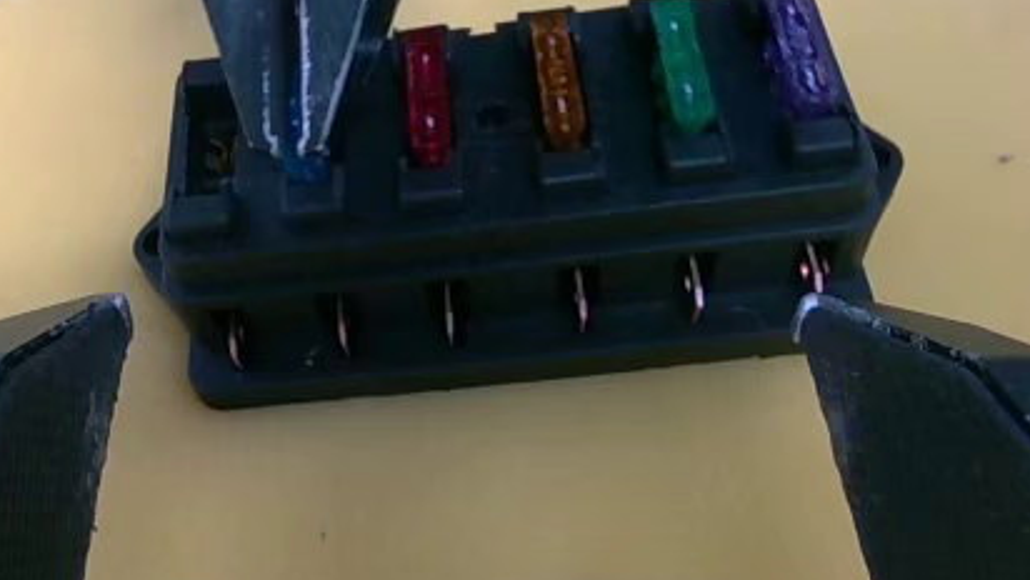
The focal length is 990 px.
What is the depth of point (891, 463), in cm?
8.5
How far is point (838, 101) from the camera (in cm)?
12.7
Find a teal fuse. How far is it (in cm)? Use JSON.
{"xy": [678, 66], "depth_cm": 13.1}
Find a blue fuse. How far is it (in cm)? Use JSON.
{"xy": [801, 58], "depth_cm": 13.1}
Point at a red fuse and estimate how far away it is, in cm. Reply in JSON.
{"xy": [428, 96], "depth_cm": 12.9}
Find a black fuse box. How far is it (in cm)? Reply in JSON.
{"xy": [528, 258], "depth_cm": 12.9}
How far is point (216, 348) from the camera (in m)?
0.138
